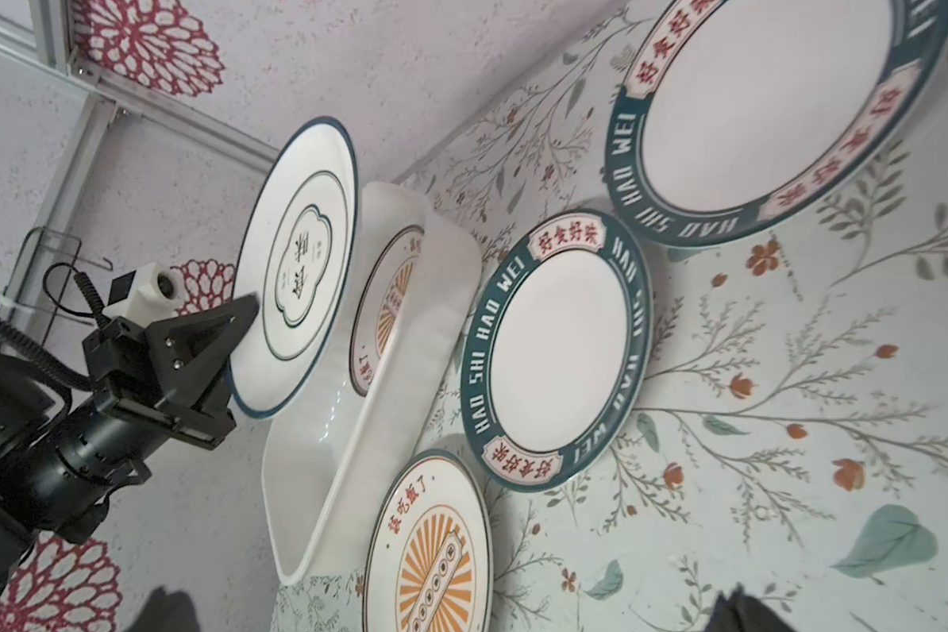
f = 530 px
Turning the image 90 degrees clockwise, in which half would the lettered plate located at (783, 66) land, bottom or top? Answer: Bottom
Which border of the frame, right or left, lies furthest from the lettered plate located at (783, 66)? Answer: Left
